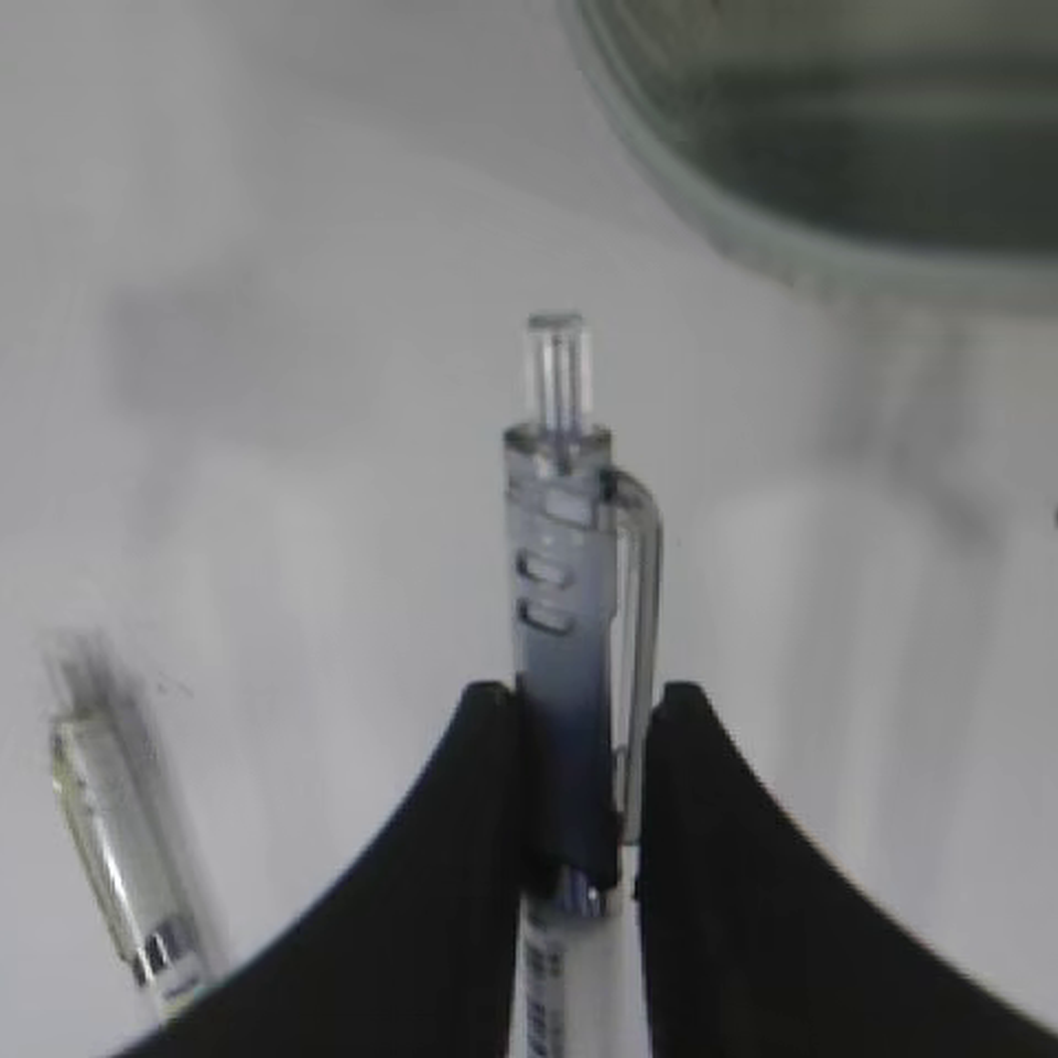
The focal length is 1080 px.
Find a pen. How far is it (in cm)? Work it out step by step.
Pixel: (144, 902)
Edge pixels: (74, 840), (152, 818)
Apparent size = √((152 − 74)² + (840 − 818)²) = 81 px
Real size ≈ 1.5 cm
Depth = focal length × real size / apparent size = 1080 × 1.5 / 81 = 20.0 cm
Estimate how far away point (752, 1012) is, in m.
0.06
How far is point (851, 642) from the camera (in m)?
0.20
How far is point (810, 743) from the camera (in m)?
0.20
